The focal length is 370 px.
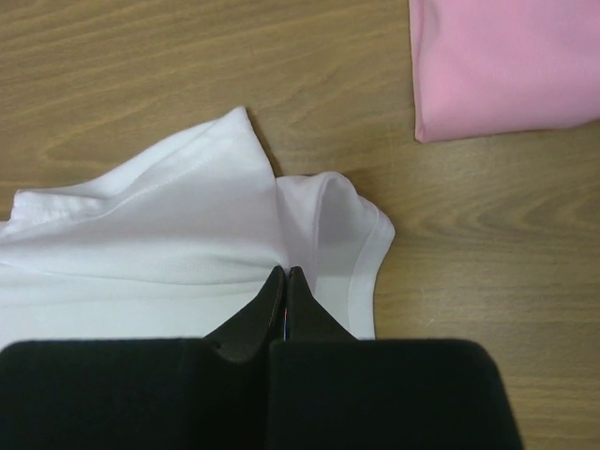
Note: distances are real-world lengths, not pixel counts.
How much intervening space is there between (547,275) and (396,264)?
7.6cm

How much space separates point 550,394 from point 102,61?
1.068 feet

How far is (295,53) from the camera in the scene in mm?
200

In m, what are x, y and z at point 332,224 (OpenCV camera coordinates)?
(0.016, -0.001, 0.200)

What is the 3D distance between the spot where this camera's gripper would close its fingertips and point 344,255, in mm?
67

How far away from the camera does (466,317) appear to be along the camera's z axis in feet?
0.660

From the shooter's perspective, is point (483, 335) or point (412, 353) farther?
point (483, 335)

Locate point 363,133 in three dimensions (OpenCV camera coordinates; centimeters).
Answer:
(3.3, -5.0, 19.8)

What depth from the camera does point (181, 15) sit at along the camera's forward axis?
0.211m

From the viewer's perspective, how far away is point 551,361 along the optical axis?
0.639 feet

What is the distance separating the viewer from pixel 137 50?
0.723 ft

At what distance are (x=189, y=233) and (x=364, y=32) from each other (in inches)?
5.76

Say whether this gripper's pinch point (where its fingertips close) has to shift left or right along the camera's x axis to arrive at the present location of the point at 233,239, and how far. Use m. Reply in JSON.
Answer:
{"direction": "left", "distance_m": 0.032}

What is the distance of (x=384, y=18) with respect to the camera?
0.187m

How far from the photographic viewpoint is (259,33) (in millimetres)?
202

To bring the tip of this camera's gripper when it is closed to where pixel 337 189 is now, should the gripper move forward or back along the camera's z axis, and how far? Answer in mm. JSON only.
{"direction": "forward", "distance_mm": 42}

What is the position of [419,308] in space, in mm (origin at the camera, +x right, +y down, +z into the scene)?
(66, 46, 206)

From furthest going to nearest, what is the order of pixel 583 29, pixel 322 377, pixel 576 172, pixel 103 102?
pixel 103 102, pixel 576 172, pixel 583 29, pixel 322 377

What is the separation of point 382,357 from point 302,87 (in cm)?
19.1

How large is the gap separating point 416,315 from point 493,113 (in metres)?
0.112

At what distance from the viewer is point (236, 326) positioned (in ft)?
0.287

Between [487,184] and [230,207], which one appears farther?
[230,207]

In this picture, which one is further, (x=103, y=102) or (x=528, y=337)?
(x=103, y=102)

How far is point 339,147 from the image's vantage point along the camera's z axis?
0.664 ft

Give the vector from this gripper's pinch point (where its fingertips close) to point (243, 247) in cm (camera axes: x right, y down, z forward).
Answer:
(-2.7, -0.9, 5.4)

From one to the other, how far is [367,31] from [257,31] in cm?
6.1

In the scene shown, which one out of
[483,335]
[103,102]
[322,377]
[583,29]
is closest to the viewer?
[322,377]
